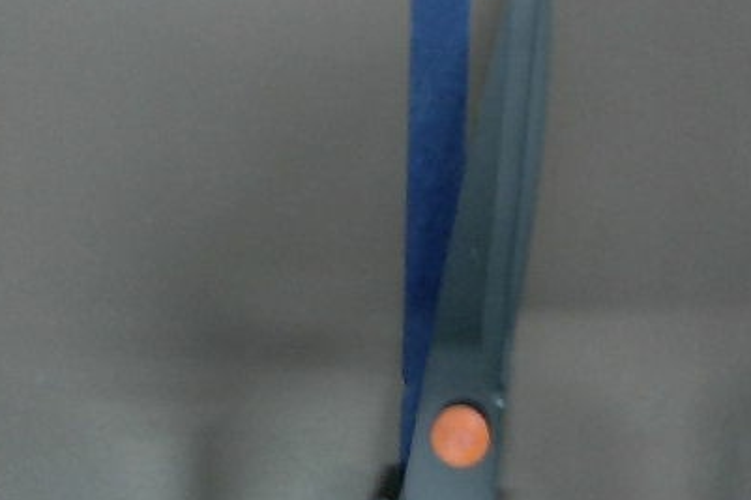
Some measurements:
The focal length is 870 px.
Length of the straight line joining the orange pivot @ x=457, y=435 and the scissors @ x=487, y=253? 3.1 centimeters
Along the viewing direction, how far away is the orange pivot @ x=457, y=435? 14.4 centimeters
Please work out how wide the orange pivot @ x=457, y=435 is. 1.0 centimeters
